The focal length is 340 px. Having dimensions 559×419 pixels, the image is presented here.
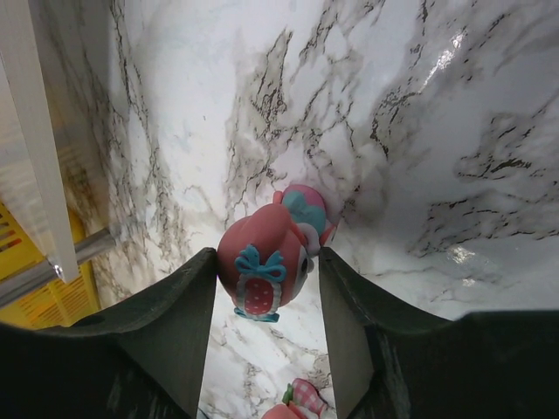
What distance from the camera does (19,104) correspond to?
0.18 meters

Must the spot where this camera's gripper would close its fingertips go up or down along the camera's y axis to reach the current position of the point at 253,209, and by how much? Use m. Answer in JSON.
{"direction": "up", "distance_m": 0.020}

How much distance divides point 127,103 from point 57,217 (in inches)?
4.67

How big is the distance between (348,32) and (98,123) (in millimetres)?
239

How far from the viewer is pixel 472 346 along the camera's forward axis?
35 mm

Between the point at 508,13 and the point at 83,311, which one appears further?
the point at 83,311

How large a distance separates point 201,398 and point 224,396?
121 mm

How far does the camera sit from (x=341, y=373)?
0.304 feet

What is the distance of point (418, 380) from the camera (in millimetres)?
49

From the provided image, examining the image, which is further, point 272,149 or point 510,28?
point 272,149

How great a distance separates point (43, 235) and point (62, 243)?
0.03m

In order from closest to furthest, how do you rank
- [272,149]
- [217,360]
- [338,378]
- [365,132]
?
[338,378] < [365,132] < [272,149] < [217,360]

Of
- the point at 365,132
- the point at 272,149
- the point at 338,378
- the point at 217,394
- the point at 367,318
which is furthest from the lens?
the point at 217,394

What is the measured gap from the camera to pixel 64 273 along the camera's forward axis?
360 mm

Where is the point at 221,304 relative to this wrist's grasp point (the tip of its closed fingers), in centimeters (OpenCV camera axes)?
(-4.6, 6.1, 14.7)

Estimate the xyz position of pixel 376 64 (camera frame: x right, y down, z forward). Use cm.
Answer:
(3.1, -4.9, 11.3)

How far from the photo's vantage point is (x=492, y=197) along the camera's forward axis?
0.361 ft

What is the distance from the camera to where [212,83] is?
0.17 m

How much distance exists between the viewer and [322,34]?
120 mm

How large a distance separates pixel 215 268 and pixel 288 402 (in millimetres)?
172

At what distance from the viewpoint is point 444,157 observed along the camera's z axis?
114mm

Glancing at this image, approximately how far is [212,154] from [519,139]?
0.15m

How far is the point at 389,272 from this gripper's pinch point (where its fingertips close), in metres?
0.06

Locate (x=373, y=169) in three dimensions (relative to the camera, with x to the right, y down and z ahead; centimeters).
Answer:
(3.6, -1.6, 13.4)

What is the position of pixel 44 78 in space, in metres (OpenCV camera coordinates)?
(-0.215, -0.121, 0.307)

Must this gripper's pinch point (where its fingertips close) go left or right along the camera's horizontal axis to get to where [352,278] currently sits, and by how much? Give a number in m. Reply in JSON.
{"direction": "right", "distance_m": 0.028}

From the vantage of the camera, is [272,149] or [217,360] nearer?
[272,149]
